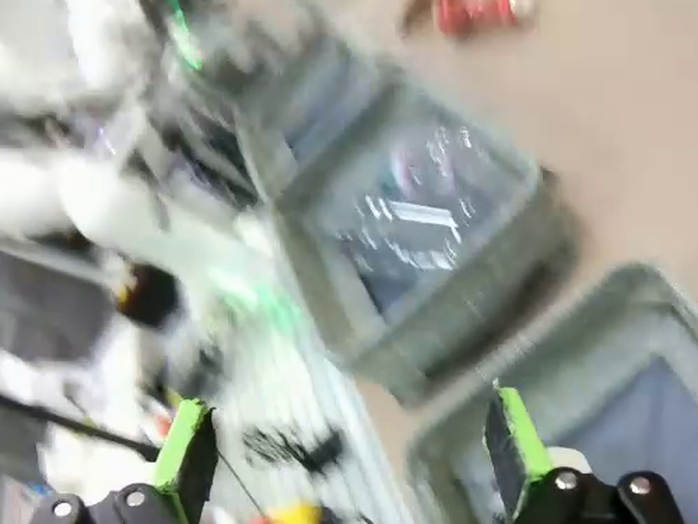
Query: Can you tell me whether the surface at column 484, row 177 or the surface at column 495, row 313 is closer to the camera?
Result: surface at column 495, row 313
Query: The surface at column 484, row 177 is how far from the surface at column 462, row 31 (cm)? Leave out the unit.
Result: 28.7
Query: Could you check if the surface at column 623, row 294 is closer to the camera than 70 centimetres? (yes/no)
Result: yes
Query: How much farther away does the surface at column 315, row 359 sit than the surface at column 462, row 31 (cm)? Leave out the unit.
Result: 16.2
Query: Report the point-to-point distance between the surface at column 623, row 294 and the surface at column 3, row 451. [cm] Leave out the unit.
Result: 327.5
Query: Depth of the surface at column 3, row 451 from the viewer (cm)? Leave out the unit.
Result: 240.5
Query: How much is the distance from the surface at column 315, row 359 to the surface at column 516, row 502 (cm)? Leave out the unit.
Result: 70.6
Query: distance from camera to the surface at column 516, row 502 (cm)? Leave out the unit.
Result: 10.4
